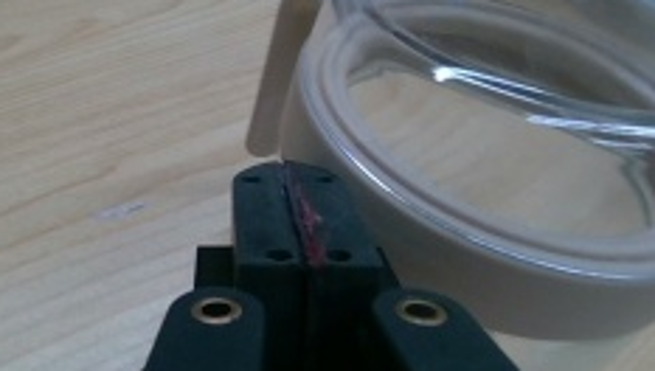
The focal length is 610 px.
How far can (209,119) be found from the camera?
24.0 cm

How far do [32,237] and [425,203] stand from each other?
0.436 ft

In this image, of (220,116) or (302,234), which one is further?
(220,116)

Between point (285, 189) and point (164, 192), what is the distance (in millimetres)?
114

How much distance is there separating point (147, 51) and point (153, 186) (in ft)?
0.276

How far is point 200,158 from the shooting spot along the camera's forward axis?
0.223 m

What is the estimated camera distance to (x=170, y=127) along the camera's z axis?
0.231m

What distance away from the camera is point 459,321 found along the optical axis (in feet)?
0.241

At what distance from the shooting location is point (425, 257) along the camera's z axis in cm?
10.6

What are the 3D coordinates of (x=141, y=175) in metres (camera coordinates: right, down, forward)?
(-0.066, -0.004, 0.210)

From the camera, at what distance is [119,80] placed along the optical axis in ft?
0.804

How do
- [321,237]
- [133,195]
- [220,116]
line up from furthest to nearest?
1. [220,116]
2. [133,195]
3. [321,237]

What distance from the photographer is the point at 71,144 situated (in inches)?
8.35

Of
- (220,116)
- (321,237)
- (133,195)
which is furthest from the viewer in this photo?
(220,116)

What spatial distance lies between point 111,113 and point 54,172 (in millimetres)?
38

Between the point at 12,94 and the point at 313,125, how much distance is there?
0.160 metres

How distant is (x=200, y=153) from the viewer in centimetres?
22.5

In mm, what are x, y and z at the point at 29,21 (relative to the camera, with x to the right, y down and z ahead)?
(-136, -76, 260)

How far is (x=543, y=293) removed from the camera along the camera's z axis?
10.2 centimetres

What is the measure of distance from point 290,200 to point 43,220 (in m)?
0.123

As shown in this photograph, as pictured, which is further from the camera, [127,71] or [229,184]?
[127,71]

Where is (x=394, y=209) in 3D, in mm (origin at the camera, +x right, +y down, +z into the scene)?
(11, 4, 104)

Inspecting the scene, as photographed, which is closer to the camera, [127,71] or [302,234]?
[302,234]
